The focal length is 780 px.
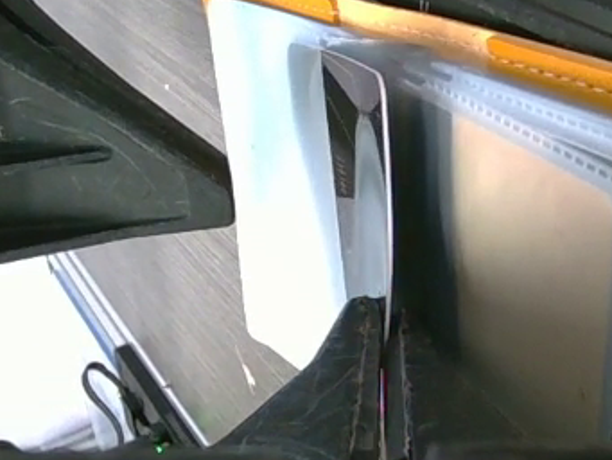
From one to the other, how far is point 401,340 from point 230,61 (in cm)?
8.9

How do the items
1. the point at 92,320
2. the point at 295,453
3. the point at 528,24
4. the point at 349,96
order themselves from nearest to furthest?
1. the point at 295,453
2. the point at 528,24
3. the point at 349,96
4. the point at 92,320

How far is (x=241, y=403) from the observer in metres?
0.37

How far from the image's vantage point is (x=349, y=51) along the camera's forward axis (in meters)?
0.14

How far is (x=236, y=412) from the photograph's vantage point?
0.38 m

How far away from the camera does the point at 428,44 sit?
125 mm

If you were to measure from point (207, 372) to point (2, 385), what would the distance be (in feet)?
1.41

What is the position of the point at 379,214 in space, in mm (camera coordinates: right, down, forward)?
(14, -3, 141)

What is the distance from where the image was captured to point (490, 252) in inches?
4.51

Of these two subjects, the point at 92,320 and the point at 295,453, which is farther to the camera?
the point at 92,320

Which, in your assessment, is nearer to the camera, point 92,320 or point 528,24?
point 528,24

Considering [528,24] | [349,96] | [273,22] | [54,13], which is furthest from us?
[54,13]

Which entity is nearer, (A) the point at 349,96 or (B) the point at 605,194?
(B) the point at 605,194

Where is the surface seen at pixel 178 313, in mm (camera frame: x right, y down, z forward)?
(-65, 44, 416)

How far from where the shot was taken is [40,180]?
0.693 ft

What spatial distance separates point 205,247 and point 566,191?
0.26 meters

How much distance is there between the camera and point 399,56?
127 millimetres

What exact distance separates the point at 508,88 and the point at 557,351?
0.123 feet

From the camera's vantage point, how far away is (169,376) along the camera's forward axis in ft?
1.57

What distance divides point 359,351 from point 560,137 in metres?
0.04

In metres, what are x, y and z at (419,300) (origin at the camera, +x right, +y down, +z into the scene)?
(0.020, 0.012, 0.135)

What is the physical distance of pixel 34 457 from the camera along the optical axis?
3.6cm
